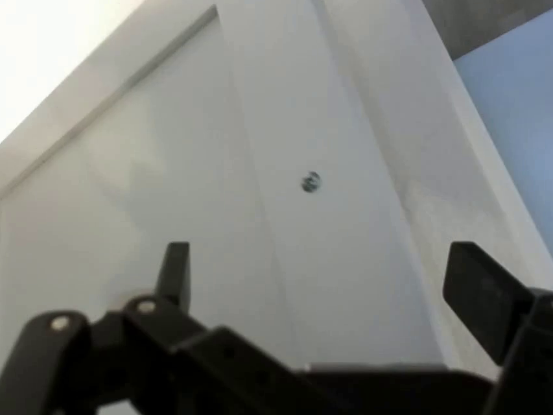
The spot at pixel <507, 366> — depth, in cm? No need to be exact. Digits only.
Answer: 9
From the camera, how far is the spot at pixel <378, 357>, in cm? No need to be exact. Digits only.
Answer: 18
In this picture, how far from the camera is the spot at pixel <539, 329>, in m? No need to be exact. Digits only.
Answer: 0.11
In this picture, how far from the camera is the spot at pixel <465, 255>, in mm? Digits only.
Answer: 154
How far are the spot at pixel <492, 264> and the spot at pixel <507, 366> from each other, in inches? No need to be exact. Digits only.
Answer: 2
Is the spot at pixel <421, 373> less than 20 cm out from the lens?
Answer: yep
